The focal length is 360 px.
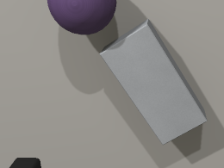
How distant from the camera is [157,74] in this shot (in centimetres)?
22.7

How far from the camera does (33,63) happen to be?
0.26 m

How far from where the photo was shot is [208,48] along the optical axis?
23.9 centimetres

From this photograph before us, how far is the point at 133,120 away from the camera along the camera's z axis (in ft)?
0.86

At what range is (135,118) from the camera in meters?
0.26

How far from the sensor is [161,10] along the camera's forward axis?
0.774 feet
